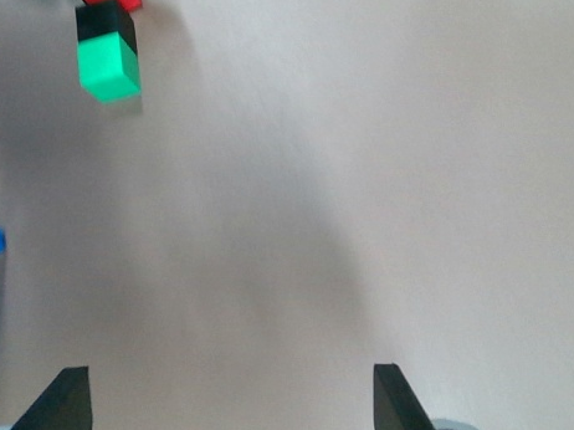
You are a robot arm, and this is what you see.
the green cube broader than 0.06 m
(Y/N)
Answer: N
